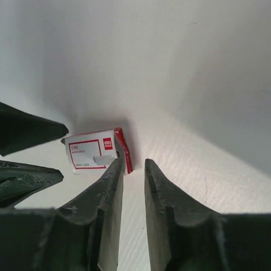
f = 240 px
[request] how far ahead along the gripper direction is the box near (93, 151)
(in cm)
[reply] 4.2 cm
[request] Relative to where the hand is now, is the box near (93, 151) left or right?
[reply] left
